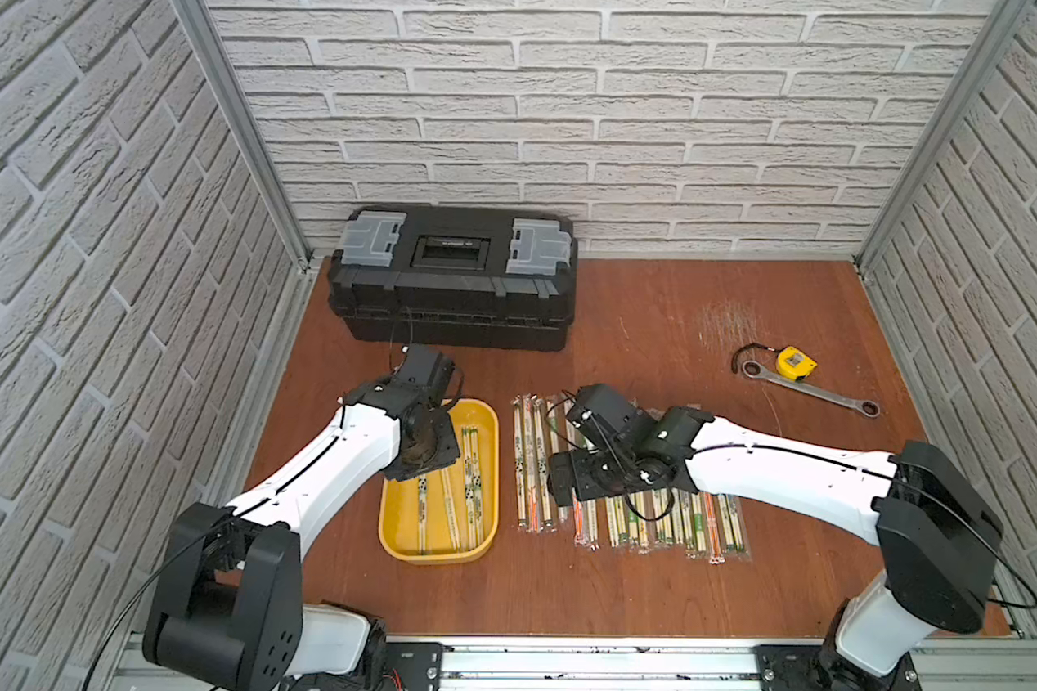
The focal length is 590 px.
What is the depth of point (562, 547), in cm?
86.5
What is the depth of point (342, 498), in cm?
53.2
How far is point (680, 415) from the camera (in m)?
0.63
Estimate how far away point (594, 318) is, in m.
1.13
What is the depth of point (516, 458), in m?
0.94
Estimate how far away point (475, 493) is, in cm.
90.6
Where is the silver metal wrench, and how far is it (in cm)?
(756, 370), 105.3 cm
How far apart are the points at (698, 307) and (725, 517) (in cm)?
41.5
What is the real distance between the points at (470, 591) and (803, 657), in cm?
44.7
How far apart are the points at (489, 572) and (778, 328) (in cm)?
67.9
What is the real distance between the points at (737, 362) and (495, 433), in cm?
45.8
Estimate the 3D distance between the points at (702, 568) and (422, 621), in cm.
39.8
